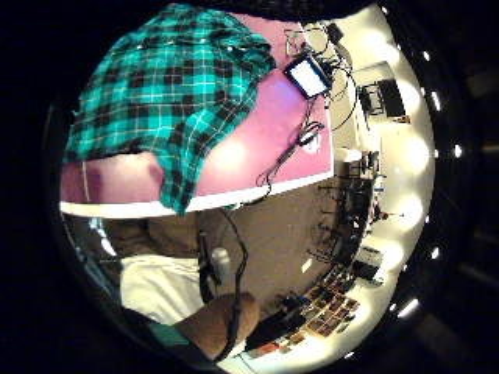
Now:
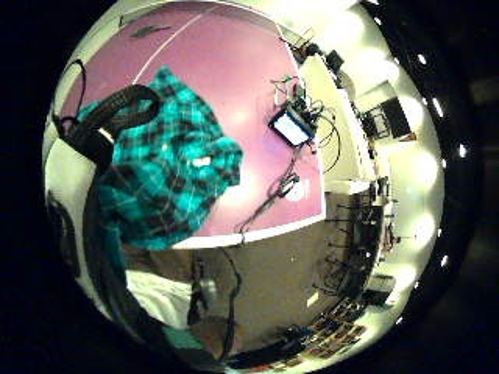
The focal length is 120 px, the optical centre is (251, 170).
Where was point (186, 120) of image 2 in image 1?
moved
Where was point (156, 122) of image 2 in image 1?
moved
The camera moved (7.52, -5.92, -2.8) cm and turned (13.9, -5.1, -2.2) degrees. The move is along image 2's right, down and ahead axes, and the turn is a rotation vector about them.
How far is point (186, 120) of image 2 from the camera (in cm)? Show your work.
Same point in image 1: it moved, so can't triangulate
Depth ≈ 23.0 cm
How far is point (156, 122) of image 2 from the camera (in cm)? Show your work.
Same point in image 1: it moved, so can't triangulate
Depth ≈ 19.5 cm
